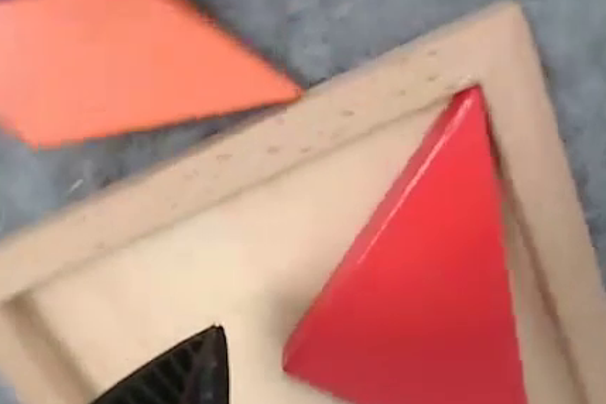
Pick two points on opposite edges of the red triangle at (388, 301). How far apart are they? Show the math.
Actual size ≈ 4.3 cm
Edges: (306, 313), (511, 285)
Size in pixels = √((511 - 306)² + (313 - 285)²) = 207 px
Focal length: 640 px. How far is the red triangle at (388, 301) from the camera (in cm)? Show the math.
Depth = focal length · actual size / size in pixels = 640 · 4.3 / 207 = 13.3 cm
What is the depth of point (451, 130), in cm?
11.7
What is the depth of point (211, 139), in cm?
12.7
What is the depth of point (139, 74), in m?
0.113
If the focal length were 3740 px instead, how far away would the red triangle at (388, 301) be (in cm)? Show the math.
Depth = focal length · actual size / size in pixels = 3740 · 4.3 / 207 = 77.7 cm
